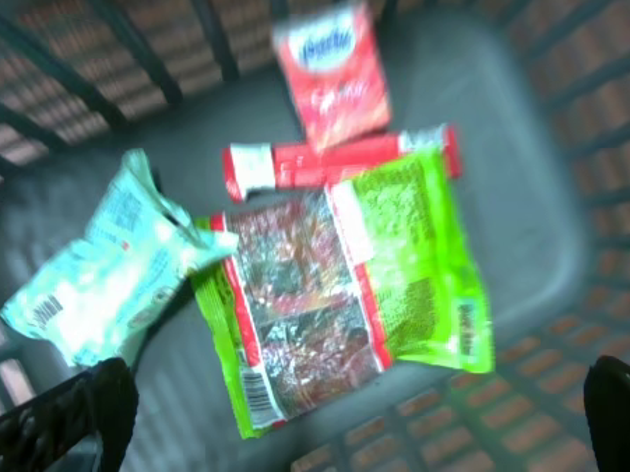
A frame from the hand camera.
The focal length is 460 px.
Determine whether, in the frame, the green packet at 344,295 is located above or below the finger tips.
above
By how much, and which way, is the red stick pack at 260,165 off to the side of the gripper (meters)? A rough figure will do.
left: 0.06 meters
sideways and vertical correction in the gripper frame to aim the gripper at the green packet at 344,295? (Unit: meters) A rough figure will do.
left: 0.01 meters, then down: 0.08 meters
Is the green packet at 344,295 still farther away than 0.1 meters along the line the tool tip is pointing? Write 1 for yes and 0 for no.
1
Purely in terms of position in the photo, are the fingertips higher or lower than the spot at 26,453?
higher
